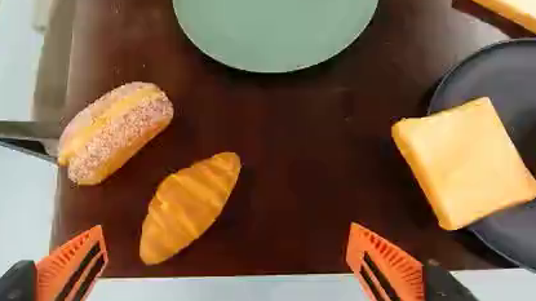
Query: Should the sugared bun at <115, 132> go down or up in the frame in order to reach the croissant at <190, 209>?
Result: down
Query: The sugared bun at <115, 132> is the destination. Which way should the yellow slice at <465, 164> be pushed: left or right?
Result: left
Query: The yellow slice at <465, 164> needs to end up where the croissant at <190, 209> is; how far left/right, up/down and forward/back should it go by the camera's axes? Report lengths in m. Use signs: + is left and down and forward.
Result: [0.261, 0.043, 0.007]
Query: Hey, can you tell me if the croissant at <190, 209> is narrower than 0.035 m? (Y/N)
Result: N.
